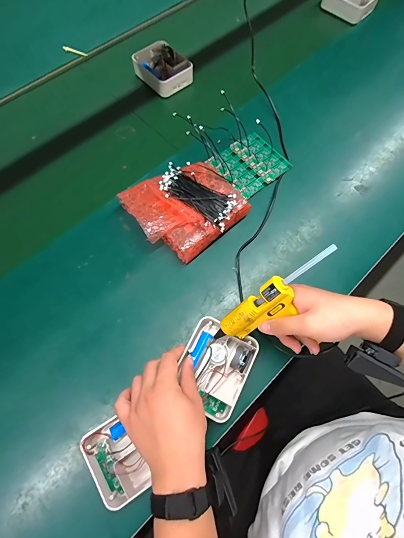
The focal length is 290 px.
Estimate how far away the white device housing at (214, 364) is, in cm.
44.6
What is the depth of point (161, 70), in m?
0.684
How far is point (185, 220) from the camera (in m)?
0.516
